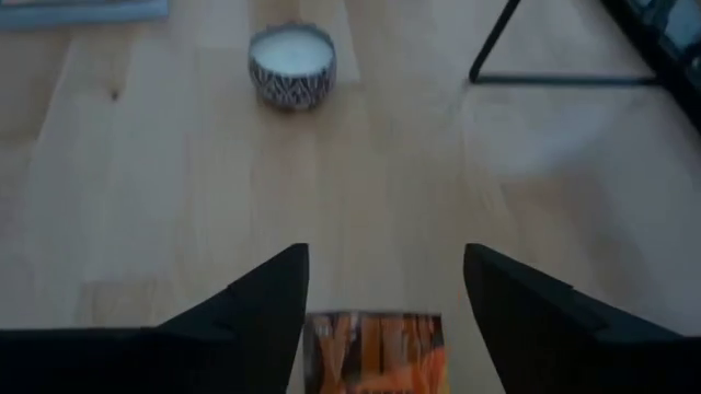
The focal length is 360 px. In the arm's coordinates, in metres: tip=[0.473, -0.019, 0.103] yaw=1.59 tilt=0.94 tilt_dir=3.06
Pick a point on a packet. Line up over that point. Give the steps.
Packet: at (377, 349)
Where the gripper would land: (352, 323)
Offset right in the image ≈ 0.013 m
Offset up in the image ≈ -0.011 m
Image right, in the arm's axes = (cos(yaw), sin(yaw)) = (cos(1.59), sin(1.59)) = (-0.019, 1.000)
Image up, in the arm's axes = (-sin(yaw), cos(yaw)) = (-1.000, -0.019)
Move = offset right · image right + offset up · image up = 0.013 · (-0.019, 1.000) + (-0.011) · (-1.000, -0.019) = (0.011, 0.013) m
Goal = tip + move = (0.473, -0.019) + (0.011, 0.013) = (0.484, -0.006) m
Distance to move = √(0.011² + 0.013²) = 0.017 m
Lined up already (within 0.02 m)? 0.017 < 0.02, so yes
